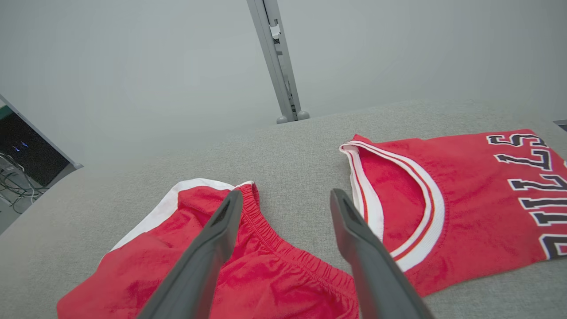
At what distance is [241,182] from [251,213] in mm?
92

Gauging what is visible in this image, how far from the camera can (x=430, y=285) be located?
16.4 centimetres

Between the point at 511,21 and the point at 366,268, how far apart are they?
770 mm

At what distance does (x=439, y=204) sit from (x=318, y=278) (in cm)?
12.2

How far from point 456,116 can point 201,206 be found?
1.235ft

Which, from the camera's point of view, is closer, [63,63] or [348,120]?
[348,120]

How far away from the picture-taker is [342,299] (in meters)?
0.15

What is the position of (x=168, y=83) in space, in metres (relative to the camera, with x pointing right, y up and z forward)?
(-0.352, 0.291, 0.661)

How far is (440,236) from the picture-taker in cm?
17.4

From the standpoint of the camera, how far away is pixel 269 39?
56.7 cm

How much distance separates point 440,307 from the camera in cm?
16.0

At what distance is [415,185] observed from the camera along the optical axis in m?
0.21

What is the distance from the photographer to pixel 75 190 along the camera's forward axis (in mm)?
456

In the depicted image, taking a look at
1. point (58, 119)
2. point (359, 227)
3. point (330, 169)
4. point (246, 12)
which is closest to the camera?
point (359, 227)

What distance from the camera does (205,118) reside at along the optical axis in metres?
0.74

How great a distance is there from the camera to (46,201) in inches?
18.19

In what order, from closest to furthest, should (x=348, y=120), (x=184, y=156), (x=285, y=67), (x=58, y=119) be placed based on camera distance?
(x=348, y=120) → (x=184, y=156) → (x=285, y=67) → (x=58, y=119)

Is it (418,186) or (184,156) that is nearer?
(418,186)

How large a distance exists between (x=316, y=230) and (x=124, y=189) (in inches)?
14.35

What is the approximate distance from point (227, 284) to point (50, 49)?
2.953 feet

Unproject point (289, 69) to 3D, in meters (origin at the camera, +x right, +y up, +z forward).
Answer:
(0.019, 0.309, 0.619)

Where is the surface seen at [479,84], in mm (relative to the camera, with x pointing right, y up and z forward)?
(549, 261, 587)

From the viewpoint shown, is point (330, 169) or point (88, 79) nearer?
point (330, 169)
